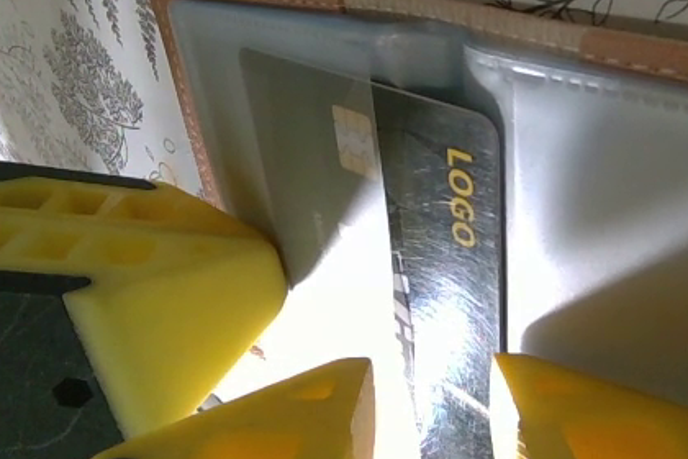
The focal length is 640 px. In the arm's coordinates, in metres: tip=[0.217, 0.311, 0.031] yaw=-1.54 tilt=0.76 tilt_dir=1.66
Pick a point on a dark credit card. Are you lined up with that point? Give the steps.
Dark credit card: pixel (452, 243)
Spot straight below the gripper: (478, 347)
Offset right in the picture ≈ -0.005 m
Offset up in the picture ≈ 0.018 m
Picture right, in the arm's axes = (cos(yaw), sin(yaw)) = (cos(-1.54), sin(-1.54)) = (0.031, -1.000)
Picture up, in the arm's axes = (-sin(yaw), cos(yaw)) = (1.000, 0.031)
Move = offset right * picture right + offset up * picture up = -0.005 * (0.031, -1.000) + 0.018 * (1.000, 0.031) = (0.018, 0.006) m
Goal = tip + move = (0.217, 0.311) + (0.018, 0.006) = (0.235, 0.317) m
Length of the move = sqrt(0.018^2 + 0.006^2) = 0.019 m
Lined up (within 0.02 m)? 0.019 < 0.02, so yes
